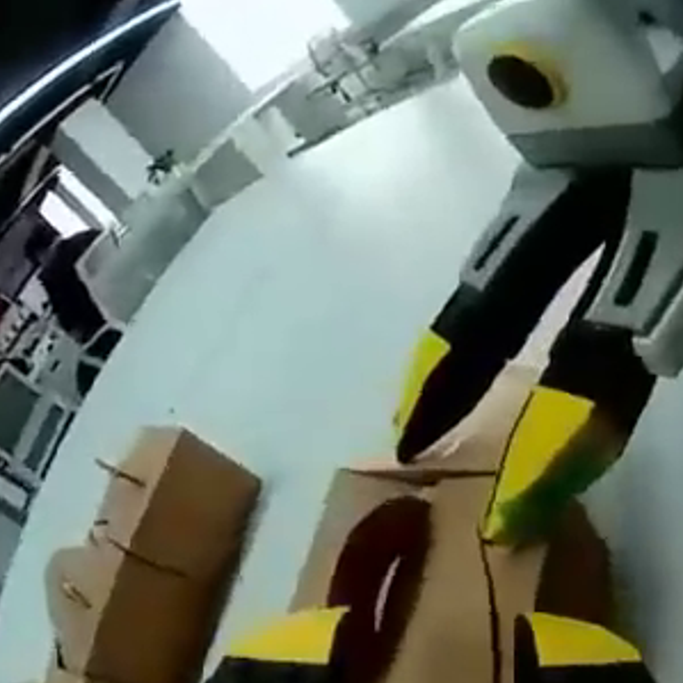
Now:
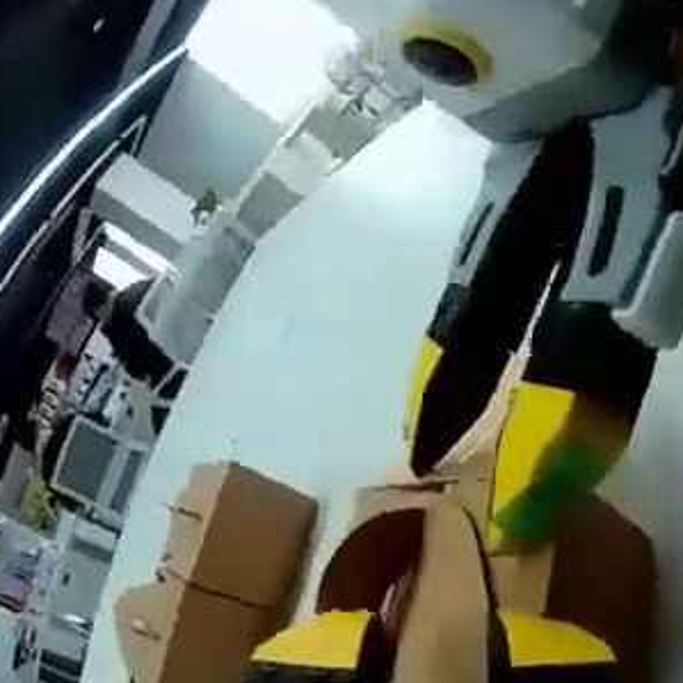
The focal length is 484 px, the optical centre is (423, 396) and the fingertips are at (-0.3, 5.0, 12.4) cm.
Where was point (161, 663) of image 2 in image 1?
[93, 633]
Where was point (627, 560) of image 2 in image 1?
[591, 564]
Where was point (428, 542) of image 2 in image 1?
[428, 533]
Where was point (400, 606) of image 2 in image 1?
[387, 595]
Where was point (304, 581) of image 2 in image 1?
[242, 560]
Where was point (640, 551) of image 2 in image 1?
[600, 557]
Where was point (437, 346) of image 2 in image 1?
[444, 341]
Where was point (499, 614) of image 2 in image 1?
[519, 613]
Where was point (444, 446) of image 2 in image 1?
[431, 438]
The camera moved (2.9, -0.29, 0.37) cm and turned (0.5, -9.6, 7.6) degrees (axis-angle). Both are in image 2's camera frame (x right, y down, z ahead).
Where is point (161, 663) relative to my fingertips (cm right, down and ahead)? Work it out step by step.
Match in image 1: (93, 633)
Lens distortion: too large to triangulate
Estimated depth ≈ 26.7 cm
Right of the camera ≈ -18.6 cm
Down from the camera ≈ 18.9 cm
From the fingertips = (right, down, depth) − fingertips = (-18.6, 18.9, 26.7) − (-0.3, 5.0, 12.4) = (-18.3, 13.9, 14.3) cm
Between the fingers? no
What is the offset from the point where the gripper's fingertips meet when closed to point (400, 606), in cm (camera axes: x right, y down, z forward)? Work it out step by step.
Match in image 1: (387, 595)
Lens distortion: large, but it has little effect on this depth
Corrected for the turn = (387, 595) rotated by (-0.5, 9.6, -7.6) degrees = (495, 599)
Shift in x = 495 − 400 = 95 px
Pixels from centre = 495 − 423 = 72 px
Depth = (focal length × move right − pixels from centre × move ahead) / shift = (484 × 2.9 − 72 × 0.37) / 95 = (1403.6 − 26.64) / 95 = 1376.96 / 95 = 14.5 cm
Right of the camera ≈ -0.7 cm
Down from the camera ≈ 6.7 cm
From the fingertips = (right, down, depth) − fingertips = (-0.7, 6.7, 14.5) − (-0.3, 5.0, 12.4) = (-0.4, 1.7, 2.1) cm
Between the fingers? no
